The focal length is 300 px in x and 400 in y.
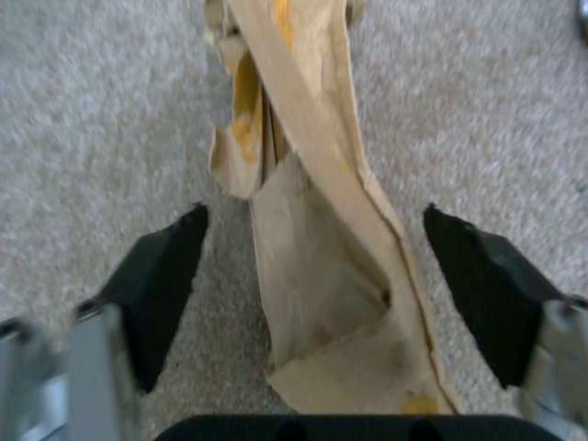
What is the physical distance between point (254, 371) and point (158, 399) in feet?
0.143

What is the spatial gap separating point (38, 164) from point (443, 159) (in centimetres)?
21.1

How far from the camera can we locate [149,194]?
0.149m

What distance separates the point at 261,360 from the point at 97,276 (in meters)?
0.083

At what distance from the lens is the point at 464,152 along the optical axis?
0.163 meters

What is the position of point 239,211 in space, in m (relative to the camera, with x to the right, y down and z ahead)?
(-0.027, -0.004, 0.150)

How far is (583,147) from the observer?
6.36 inches

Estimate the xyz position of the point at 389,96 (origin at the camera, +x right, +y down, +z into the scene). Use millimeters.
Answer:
(55, -53, 168)

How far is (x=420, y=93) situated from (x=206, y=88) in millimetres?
120

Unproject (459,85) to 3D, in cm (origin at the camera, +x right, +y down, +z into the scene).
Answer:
(9.6, -5.9, 17.0)

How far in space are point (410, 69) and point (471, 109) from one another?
0.038m

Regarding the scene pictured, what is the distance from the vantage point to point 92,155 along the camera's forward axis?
151mm

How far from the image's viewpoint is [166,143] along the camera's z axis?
0.507ft

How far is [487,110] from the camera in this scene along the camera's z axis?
0.167m

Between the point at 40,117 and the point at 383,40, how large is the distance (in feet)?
0.621

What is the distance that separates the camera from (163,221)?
147mm

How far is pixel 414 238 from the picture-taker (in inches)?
6.09

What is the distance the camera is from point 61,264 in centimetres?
14.0
